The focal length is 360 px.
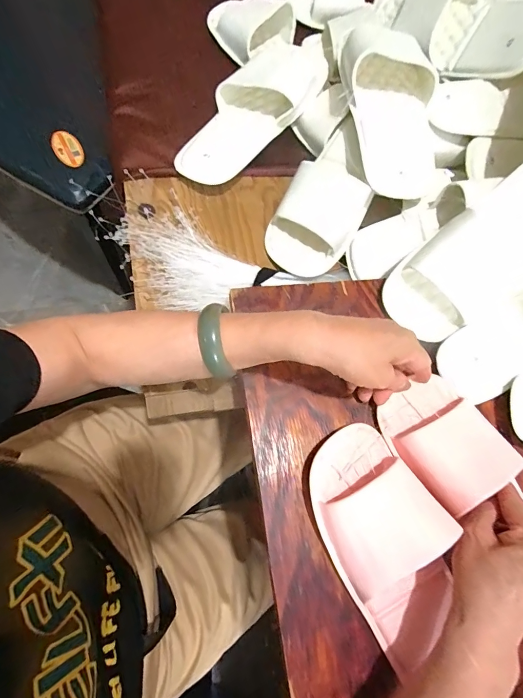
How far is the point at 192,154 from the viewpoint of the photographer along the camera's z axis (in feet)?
1.523

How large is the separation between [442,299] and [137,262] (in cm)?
34.6

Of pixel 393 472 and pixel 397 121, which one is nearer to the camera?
pixel 393 472

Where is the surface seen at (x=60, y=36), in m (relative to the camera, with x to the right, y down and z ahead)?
(-0.453, -0.703, 0.814)

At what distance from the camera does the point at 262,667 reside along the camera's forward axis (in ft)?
2.724

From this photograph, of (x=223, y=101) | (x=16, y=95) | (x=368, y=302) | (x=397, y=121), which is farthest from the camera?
(x=16, y=95)

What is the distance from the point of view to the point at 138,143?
1.550 ft

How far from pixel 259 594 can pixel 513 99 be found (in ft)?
2.358

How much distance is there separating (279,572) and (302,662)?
0.067 m

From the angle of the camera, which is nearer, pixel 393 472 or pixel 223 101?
pixel 393 472

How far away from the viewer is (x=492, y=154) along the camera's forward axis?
1.500 ft

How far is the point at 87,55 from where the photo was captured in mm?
862

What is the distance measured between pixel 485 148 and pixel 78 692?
0.661 meters

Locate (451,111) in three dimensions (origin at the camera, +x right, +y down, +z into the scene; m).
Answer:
(0.245, -0.306, 0.466)

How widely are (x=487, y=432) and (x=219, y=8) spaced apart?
698mm

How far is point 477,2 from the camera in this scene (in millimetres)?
500

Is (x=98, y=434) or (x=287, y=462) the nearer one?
(x=287, y=462)

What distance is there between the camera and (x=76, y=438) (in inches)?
17.61

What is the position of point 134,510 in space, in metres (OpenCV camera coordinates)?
(-0.150, 0.190, 0.425)

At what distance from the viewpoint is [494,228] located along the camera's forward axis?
373mm

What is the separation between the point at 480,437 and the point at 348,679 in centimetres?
22.9

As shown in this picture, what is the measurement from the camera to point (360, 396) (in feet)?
1.177

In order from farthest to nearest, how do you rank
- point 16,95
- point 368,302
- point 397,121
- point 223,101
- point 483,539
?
point 16,95, point 223,101, point 397,121, point 368,302, point 483,539
